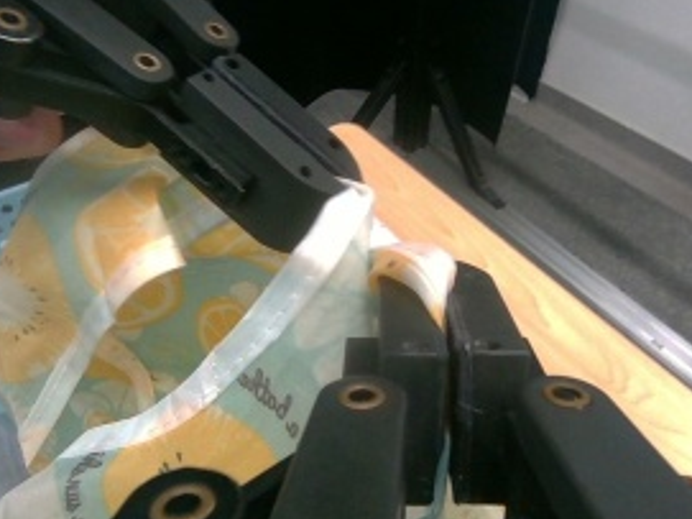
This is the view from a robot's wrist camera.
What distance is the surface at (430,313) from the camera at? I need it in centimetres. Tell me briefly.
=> Looks like 8.9 centimeters.
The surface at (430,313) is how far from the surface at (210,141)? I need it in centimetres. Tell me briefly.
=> roughly 6.0 centimeters
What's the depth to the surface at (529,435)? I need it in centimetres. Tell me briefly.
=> Roughly 6.3 centimeters from the viewpoint.
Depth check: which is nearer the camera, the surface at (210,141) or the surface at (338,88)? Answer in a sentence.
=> That's the surface at (210,141).
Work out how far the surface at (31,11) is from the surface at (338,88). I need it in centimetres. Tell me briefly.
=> 158.1 centimeters
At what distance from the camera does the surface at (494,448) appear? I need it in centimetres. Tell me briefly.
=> Looks like 7.4 centimeters.
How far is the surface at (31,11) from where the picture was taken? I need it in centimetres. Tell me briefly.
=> Roughly 10.3 centimeters.
